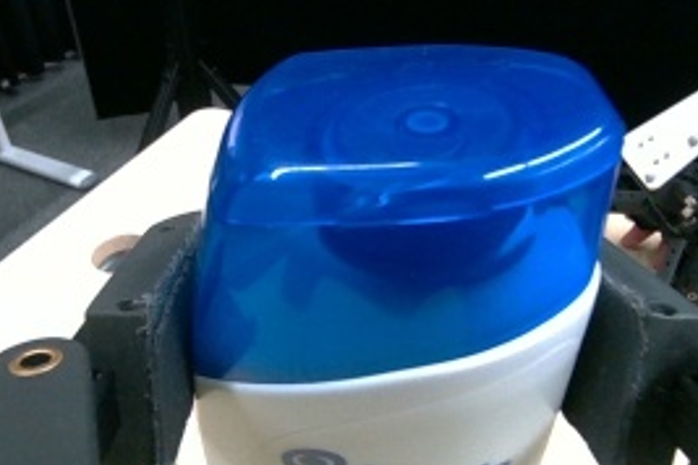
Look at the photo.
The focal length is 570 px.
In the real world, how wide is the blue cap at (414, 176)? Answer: 0.048 meters.
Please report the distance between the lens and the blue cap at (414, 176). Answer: 0.061 meters.
